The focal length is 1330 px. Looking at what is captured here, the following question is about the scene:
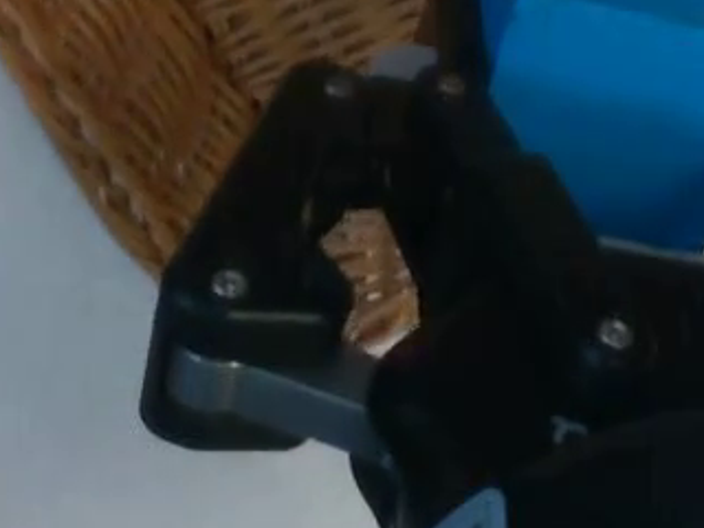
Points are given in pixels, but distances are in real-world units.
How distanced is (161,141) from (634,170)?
0.181 m

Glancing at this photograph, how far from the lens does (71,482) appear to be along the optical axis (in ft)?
1.575

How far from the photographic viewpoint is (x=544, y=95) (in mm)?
194

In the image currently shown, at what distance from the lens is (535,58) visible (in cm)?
19.1

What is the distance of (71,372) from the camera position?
0.454 metres

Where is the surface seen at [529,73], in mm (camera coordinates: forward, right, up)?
(193, 26, 28)

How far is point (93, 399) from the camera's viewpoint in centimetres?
46.0

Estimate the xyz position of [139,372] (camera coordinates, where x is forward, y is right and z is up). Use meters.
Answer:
(0.452, -0.071, -0.036)

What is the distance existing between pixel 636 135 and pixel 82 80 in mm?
177

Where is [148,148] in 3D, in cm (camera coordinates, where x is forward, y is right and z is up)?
(35.0, -5.3, 3.0)

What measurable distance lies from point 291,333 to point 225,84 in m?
0.230

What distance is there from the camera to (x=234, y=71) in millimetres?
375

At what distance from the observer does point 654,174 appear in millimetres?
201

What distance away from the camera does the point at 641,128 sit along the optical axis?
19.6 cm

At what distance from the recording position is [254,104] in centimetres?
38.2
